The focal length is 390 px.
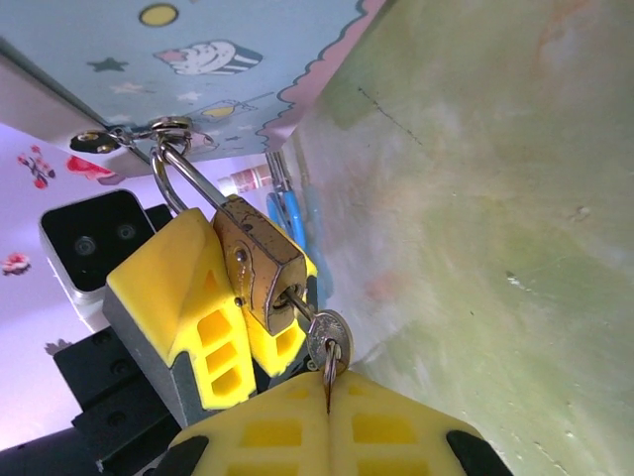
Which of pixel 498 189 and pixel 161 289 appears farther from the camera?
pixel 161 289

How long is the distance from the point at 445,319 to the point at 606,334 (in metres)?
0.06

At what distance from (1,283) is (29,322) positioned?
80mm

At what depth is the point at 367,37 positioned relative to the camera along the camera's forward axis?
0.366 ft

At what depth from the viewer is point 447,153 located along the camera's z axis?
94 mm

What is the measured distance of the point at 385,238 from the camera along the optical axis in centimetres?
15.0

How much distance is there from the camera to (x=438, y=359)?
14.1 cm

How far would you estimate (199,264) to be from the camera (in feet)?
0.32

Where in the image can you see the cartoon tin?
[178, 60]

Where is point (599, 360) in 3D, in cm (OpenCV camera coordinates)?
(5.1, 2.2, 7.0)

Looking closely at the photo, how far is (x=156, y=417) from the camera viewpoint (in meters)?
0.14

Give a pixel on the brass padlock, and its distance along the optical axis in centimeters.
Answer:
(260, 260), 9.1 centimeters

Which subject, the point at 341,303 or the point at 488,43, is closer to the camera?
the point at 488,43

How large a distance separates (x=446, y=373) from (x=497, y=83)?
103 mm

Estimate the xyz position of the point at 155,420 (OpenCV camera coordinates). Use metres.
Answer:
(-0.059, 0.065, 0.136)

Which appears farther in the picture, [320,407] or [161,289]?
[161,289]

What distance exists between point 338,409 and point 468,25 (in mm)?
77

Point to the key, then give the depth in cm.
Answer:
(325,339), 9.1 cm

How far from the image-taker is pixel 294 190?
11.62 inches

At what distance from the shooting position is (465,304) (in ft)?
0.36
